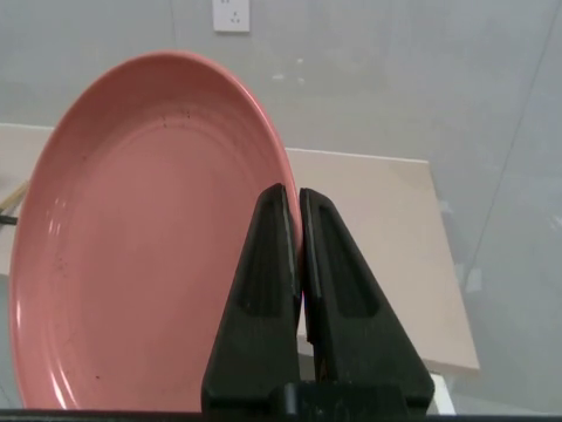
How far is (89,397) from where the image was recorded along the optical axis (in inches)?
6.73

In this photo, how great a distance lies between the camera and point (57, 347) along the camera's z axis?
18.5cm

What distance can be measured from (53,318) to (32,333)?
0.037ft

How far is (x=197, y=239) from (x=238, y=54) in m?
0.816

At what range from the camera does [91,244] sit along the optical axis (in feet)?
0.646

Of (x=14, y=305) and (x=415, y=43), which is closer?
(x=14, y=305)

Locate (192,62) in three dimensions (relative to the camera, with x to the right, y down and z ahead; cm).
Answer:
(-3.7, -6.2, 15.8)

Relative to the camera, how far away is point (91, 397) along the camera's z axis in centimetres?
17.1

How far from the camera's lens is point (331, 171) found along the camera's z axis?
906 mm

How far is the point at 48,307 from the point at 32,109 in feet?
3.668

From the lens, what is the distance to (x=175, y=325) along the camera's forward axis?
0.164 meters

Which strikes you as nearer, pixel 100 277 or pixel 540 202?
pixel 100 277

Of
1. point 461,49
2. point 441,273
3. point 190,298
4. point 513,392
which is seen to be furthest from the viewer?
point 513,392

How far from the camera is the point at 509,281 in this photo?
1054 millimetres

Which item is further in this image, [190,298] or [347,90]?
[347,90]

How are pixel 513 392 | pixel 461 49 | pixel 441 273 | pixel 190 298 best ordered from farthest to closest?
pixel 513 392 > pixel 461 49 > pixel 441 273 > pixel 190 298

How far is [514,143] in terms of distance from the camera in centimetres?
87.5

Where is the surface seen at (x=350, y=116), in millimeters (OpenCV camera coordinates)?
(165, -224, 911)

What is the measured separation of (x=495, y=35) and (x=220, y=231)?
2.788 feet

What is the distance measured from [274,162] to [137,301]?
0.097 meters

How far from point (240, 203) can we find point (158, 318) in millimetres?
66

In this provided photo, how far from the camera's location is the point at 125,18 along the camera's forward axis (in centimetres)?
89.0

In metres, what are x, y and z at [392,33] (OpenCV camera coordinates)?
(0.235, -0.375, 0.808)
